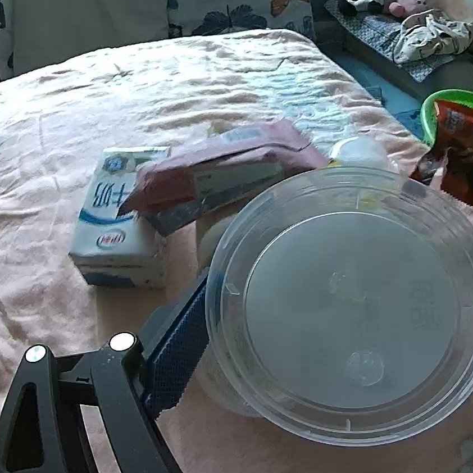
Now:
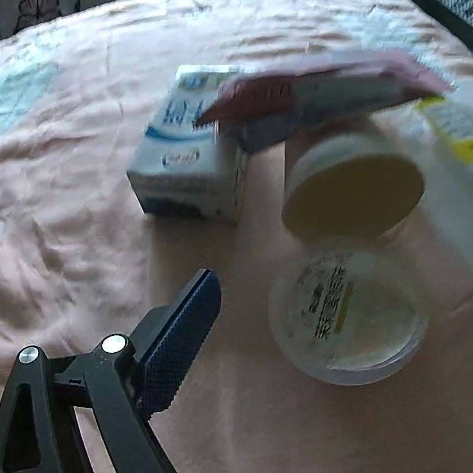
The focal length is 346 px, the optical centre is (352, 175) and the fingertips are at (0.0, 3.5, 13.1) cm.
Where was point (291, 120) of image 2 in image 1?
[195, 205]
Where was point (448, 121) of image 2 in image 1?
[338, 181]
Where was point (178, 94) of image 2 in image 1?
[104, 176]
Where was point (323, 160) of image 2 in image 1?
[223, 236]
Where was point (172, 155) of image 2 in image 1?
[103, 237]
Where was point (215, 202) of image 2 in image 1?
[143, 274]
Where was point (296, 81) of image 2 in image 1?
[193, 170]
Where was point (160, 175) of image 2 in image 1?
[95, 255]
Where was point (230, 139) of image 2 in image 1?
[147, 223]
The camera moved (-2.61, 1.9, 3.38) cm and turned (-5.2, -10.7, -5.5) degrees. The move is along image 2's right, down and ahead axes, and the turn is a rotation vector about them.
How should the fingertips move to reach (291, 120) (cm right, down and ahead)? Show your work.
Same point in image 1: (195, 205)
Lens distortion: noticeable, but triangulation still works here
With the camera's turn undone = (195, 205) rotated by (5.2, 10.7, 5.5) degrees = (267, 161)
Shift in y = 161 - 120 = 41 px
Pixels from centre = 161 - 175 = -14 px
Depth = (focal length * move down - pixels from centre * move ahead) / shift = (346 * 1.9 - (-14) * 3.38) / 41 = (657.4 - (-47.32)) / 41 = 704.72 / 41 = 17.2 cm
Right of the camera = (x - centre x) * depth / focal length = (291 - 352) * 17.2 / 346 = -3.0 cm
Down from the camera = (y - centre y) * depth / focal length = (120 - 175) * 17.2 / 346 = -2.7 cm
From the fingertips = (right, down, depth) - fingertips = (-3.0, -2.7, 17.2) - (0.0, 3.5, 13.1) = (-3.0, -6.2, 4.1) cm
Is that point where the fingertips would close? no
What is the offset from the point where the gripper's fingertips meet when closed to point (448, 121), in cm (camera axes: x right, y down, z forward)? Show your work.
Same point in image 1: (338, 181)
Lens distortion: too large to triangulate
Depth ~ 21.0 cm
Right of the camera ~ 6.0 cm
Down from the camera ~ -3.4 cm
From the fingertips = (right, down, depth) - fingertips = (6.0, -3.4, 21.0) - (0.0, 3.5, 13.1) = (6.0, -6.9, 7.9) cm
Is that point where the fingertips would close? no
